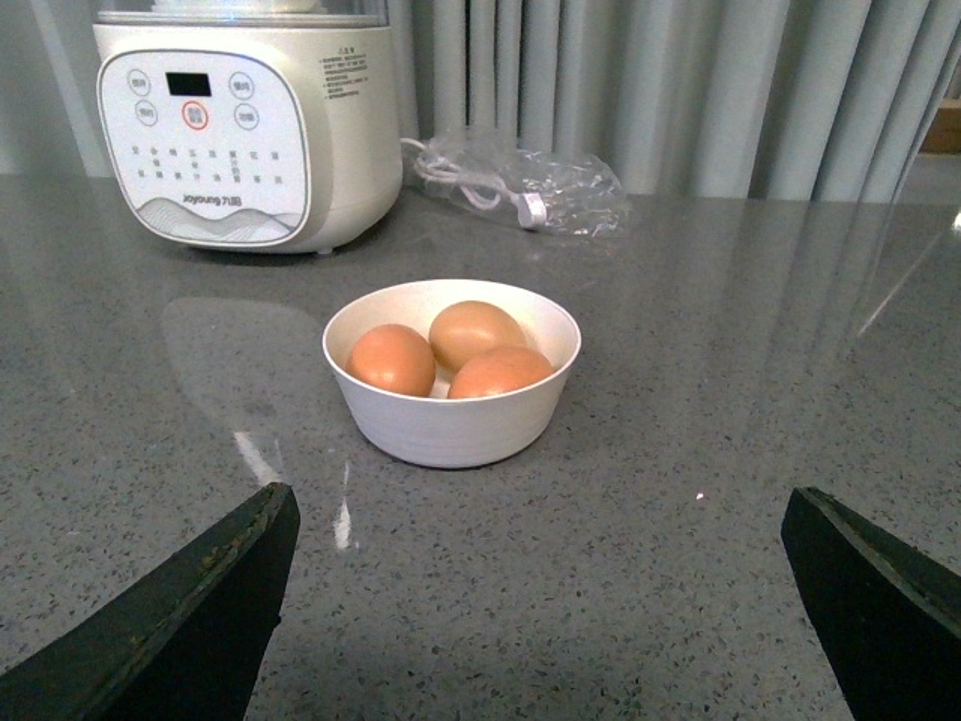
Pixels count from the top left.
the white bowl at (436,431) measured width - 0.096 m.
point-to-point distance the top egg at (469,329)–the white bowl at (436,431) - 0.069 m.
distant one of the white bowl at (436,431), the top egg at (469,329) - The top egg.
